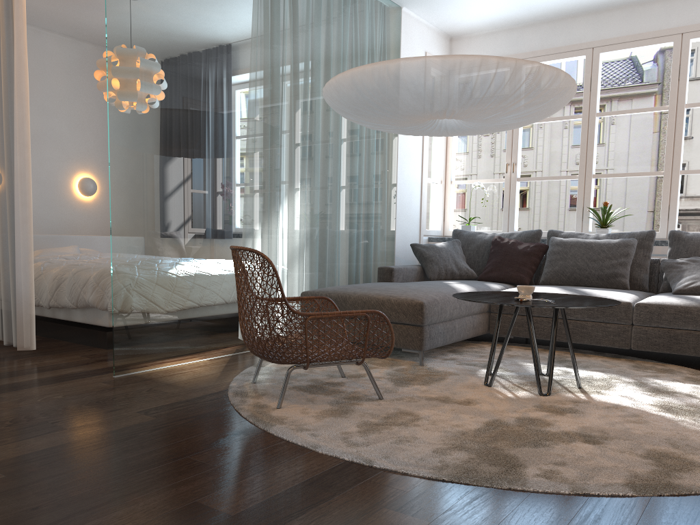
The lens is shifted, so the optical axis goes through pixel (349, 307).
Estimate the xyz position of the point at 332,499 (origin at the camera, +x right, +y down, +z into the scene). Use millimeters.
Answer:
(-51, 558, 1762)

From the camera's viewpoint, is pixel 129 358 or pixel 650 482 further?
pixel 129 358

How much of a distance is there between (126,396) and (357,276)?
8.35 ft

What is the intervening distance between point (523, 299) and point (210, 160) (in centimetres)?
202

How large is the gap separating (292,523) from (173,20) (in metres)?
2.92

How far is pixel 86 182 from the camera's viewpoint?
21.0ft

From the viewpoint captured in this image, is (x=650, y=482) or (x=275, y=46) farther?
(x=275, y=46)

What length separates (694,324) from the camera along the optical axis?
3.65 metres

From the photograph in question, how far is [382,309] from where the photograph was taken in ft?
12.3

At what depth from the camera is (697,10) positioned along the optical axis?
4812mm

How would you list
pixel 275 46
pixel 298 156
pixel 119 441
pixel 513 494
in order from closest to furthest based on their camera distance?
1. pixel 513 494
2. pixel 119 441
3. pixel 275 46
4. pixel 298 156

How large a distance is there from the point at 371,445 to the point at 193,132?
89.0 inches

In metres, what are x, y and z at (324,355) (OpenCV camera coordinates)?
(-0.11, 0.21, 2.68)

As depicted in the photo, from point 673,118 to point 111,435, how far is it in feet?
16.1

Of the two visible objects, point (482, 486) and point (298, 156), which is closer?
point (482, 486)

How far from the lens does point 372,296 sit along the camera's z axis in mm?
3845

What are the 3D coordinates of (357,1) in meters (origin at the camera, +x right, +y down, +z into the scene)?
(0.06, -2.40, 4.74)

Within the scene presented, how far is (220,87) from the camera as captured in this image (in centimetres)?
368

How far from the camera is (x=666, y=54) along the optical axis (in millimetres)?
52435

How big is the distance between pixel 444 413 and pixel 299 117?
258 centimetres

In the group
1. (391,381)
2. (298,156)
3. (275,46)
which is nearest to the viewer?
(391,381)

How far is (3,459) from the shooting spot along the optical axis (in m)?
2.03

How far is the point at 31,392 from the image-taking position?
2.89 metres
